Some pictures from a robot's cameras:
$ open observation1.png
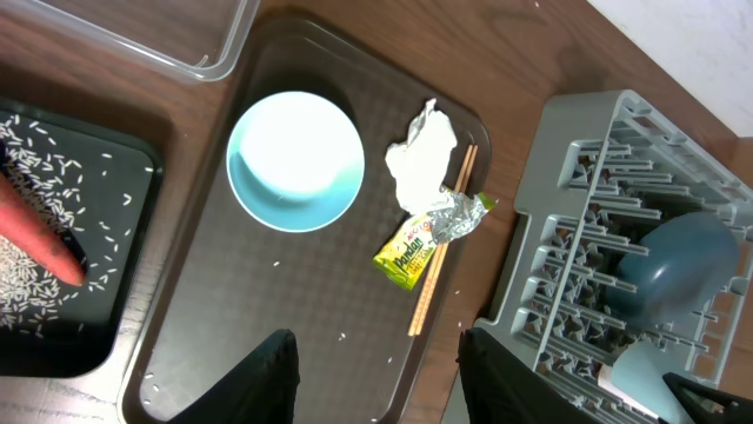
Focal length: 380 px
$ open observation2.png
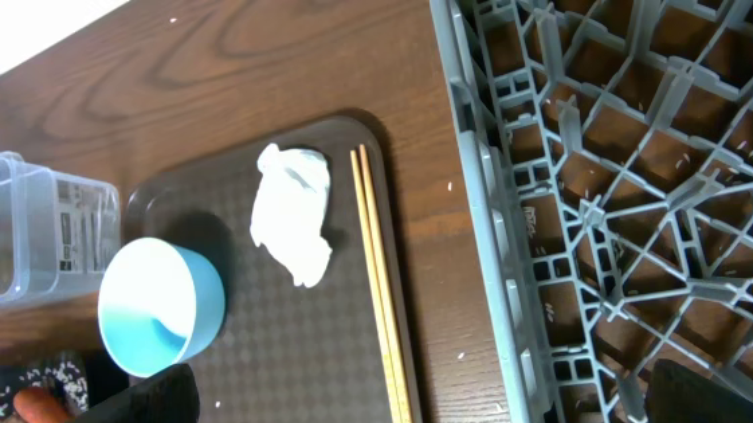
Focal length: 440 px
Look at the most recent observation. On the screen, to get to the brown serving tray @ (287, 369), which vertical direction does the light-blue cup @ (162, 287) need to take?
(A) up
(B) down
B
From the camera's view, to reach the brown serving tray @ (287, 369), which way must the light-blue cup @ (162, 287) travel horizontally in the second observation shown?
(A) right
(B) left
A
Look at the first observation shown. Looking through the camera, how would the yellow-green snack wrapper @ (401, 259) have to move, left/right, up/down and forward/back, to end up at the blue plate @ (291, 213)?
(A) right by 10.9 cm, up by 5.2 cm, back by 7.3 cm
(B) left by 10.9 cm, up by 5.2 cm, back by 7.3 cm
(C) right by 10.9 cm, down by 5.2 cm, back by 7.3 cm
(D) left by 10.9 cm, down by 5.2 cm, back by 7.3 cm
B
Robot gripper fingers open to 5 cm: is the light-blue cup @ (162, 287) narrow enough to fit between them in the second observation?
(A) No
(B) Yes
A
